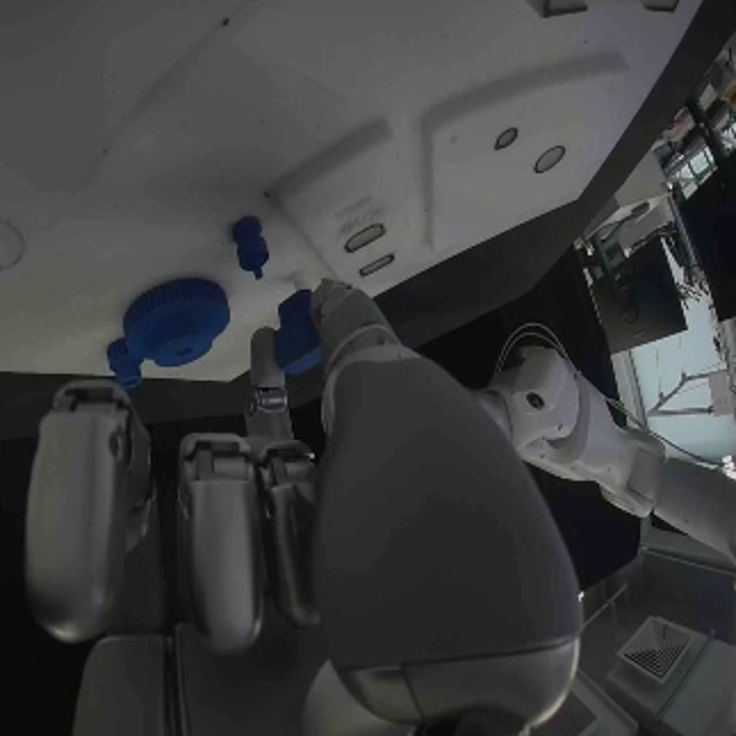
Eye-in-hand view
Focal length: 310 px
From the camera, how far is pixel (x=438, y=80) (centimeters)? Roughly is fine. Roughly 10 cm
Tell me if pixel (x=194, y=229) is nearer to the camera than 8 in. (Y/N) Y
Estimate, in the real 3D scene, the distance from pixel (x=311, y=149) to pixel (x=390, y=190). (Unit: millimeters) Roughly 46 mm
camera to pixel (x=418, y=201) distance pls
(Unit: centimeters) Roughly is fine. Roughly 17 cm
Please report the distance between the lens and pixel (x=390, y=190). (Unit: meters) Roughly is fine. Roughly 0.14 m
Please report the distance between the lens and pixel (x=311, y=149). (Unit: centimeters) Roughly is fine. Roughly 11 cm
